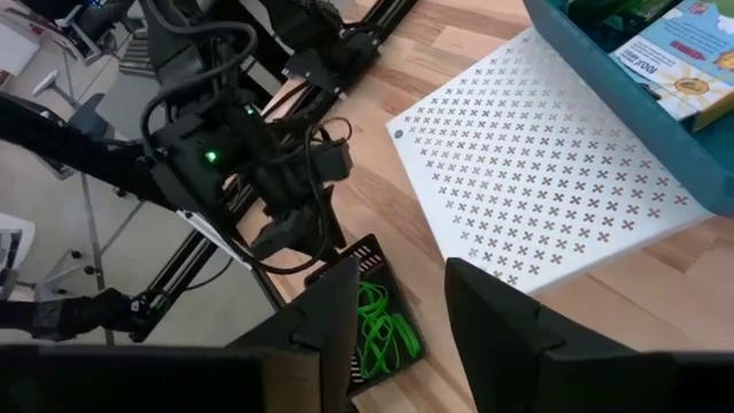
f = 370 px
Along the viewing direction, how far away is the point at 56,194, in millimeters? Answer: around 3849 millimeters
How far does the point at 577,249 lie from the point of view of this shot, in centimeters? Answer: around 24.9 centimeters
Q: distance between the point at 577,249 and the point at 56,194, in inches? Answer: around 194.0 inches
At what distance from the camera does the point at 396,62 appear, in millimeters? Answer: around 640 millimeters
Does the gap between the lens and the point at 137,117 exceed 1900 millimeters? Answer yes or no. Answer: no
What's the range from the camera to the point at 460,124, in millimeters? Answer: around 343 millimeters
